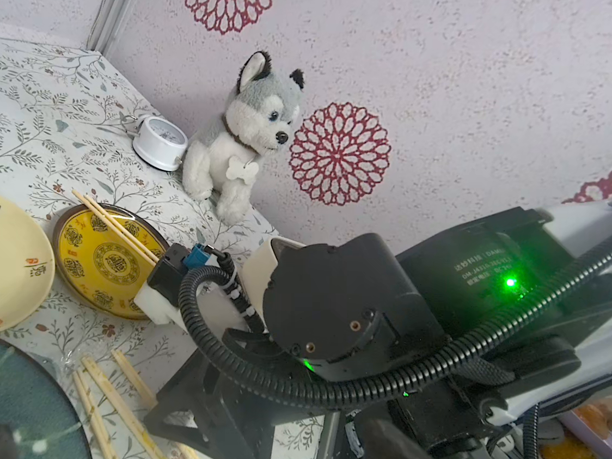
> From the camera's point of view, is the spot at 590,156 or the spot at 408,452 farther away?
The spot at 590,156.
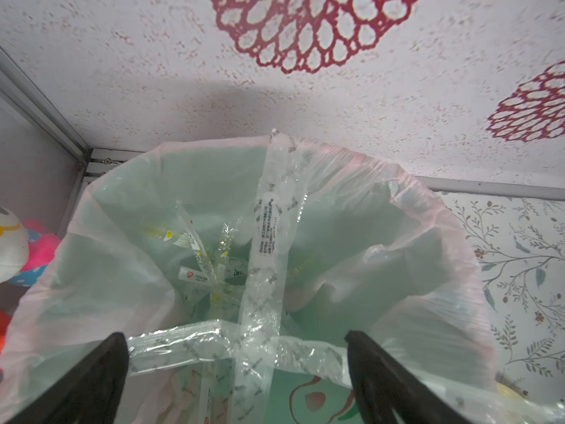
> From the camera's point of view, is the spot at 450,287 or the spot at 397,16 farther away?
The spot at 397,16.
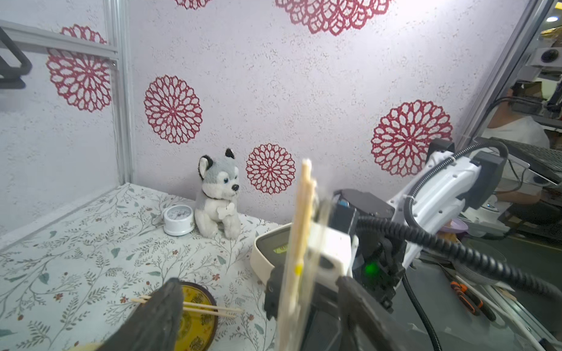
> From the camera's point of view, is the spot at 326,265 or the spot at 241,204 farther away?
The spot at 241,204.
